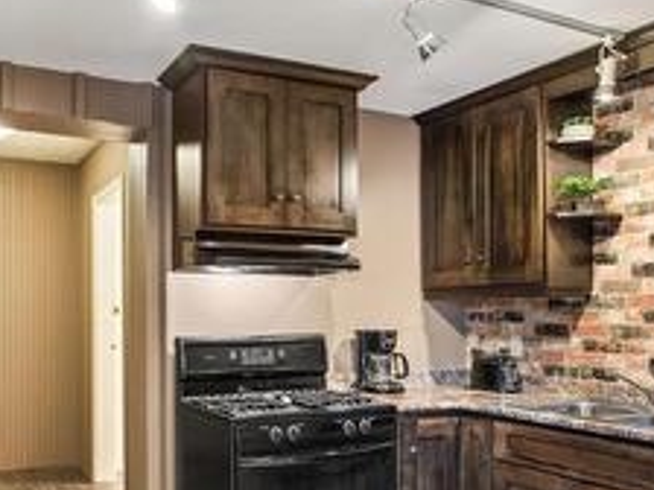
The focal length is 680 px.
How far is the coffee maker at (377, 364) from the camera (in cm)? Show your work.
Opposite edges: (381, 328), (381, 393)
Real size ≈ 34.8 cm
Apparent size = 393 - 328 = 65 px
Distance from the camera = focal length * real size / apparent size = 680 * 34.8 / 65 = 364.1 cm
